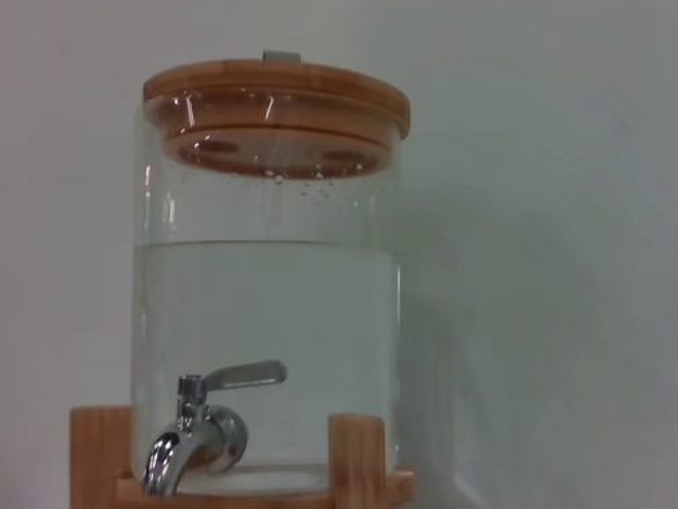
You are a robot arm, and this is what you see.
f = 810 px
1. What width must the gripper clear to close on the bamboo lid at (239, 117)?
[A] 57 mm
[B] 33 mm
A
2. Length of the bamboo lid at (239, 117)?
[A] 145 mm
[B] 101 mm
A
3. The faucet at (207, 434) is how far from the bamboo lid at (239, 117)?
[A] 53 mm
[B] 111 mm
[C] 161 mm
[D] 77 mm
C
